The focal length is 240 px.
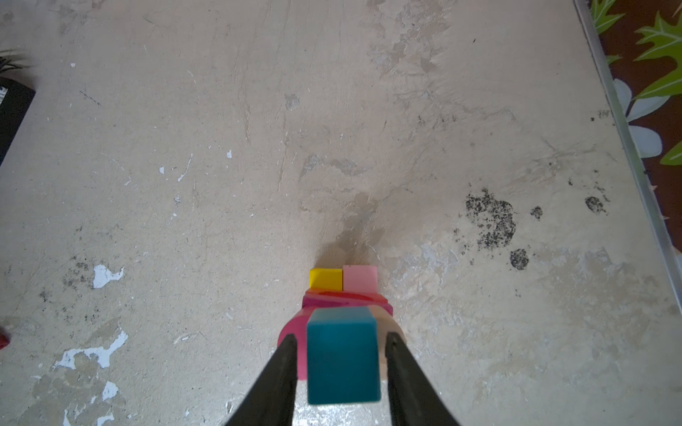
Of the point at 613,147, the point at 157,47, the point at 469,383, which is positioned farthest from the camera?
the point at 157,47

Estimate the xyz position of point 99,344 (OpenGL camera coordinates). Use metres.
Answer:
(-0.227, -0.117, -0.226)

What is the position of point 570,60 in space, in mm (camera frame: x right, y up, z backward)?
(257, 157, -266)

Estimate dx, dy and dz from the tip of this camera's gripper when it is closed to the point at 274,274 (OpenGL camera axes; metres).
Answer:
(-0.063, -0.007, -0.139)

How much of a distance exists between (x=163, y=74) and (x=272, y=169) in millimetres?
165

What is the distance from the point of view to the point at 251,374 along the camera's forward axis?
0.220m

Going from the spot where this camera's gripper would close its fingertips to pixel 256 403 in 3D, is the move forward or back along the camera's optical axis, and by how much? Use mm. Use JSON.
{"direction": "back", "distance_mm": 32}

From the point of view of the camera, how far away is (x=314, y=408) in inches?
8.49

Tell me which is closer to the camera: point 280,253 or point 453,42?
point 280,253

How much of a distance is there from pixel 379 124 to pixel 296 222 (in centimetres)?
13.1

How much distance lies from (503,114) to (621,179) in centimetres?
13.2

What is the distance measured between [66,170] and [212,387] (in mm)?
260

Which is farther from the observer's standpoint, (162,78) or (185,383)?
(162,78)

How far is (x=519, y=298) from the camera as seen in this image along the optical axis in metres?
0.228

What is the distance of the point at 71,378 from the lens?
22.1cm

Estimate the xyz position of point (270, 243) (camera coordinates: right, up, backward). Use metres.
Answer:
(-0.069, -0.030, -0.238)

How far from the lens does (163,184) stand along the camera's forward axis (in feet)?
0.816

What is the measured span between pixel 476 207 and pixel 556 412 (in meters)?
0.183

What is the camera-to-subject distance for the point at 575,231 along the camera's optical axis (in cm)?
23.7

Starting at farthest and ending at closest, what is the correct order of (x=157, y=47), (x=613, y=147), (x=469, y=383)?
(x=157, y=47) > (x=613, y=147) > (x=469, y=383)

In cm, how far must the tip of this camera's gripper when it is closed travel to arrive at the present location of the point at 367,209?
16.0

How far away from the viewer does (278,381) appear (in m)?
0.070

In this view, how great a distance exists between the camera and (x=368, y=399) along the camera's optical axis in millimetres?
88

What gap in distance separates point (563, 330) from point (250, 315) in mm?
294

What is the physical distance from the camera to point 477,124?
256 millimetres

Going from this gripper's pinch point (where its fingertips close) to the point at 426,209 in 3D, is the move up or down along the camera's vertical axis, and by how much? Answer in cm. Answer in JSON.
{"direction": "up", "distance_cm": 5.2}
